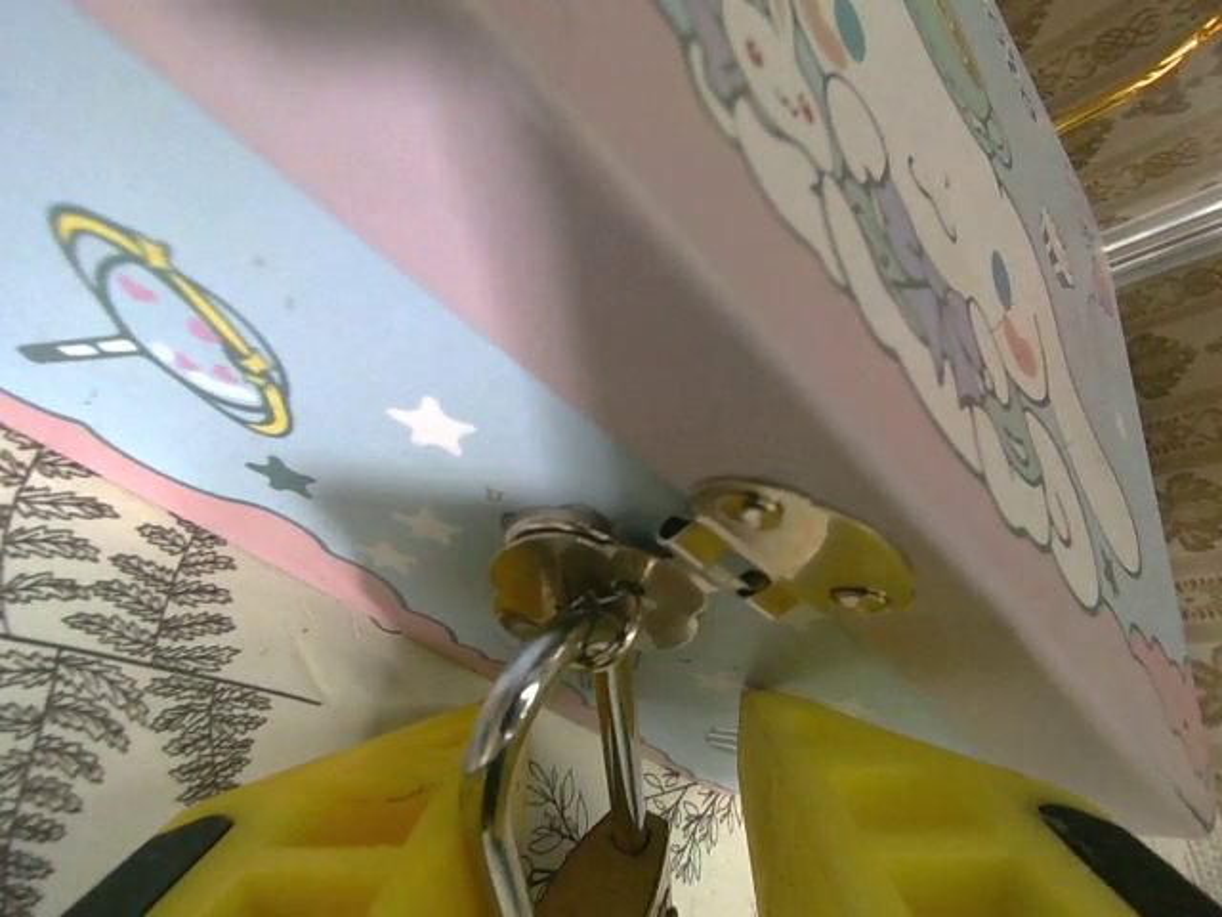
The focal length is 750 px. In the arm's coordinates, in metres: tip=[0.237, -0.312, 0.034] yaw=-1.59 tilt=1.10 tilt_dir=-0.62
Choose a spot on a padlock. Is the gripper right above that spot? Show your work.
Padlock: pixel (611, 879)
Where the gripper would land: (631, 732)
Offset right in the image: about 0.000 m
Offset up in the image: about -0.017 m
Image right, in the arm's axes = (cos(yaw), sin(yaw)) = (cos(-1.59), sin(-1.59)) = (-0.019, -1.000)
Image up, in the arm's axes = (-sin(yaw), cos(yaw)) = (1.000, -0.019)
Move = offset right * image right + offset up * image up = 0.000 * (-0.019, -1.000) + (-0.017) * (1.000, -0.019) = (-0.017, 0.000) m
Target = tip + move = (0.237, -0.312) + (-0.017, 0.000) = (0.220, -0.312) m
Length of the move = sqrt((-0.017)^2 + 0.000^2) = 0.017 m
Lined up (within 0.02 m)? 0.017 < 0.02, so yes
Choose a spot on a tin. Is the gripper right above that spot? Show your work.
Tin: pixel (287, 230)
Where the gripper would land: (631, 732)
Offset right in the image: about -0.061 m
Offset up in the image: about 0.028 m
Image right, in the arm's axes = (cos(yaw), sin(yaw)) = (cos(-1.59), sin(-1.59)) = (-0.019, -1.000)
Image up, in the arm's axes = (-sin(yaw), cos(yaw)) = (1.000, -0.019)
Move = offset right * image right + offset up * image up = -0.061 * (-0.019, -1.000) + 0.028 * (1.000, -0.019) = (0.029, 0.060) m
Target = tip + move = (0.237, -0.312) + (0.029, 0.060) = (0.266, -0.252) m
Length of the move = sqrt(0.029^2 + 0.060^2) = 0.067 m
Lined up (within 0.02 m)? 0.067 >= 0.02, so no
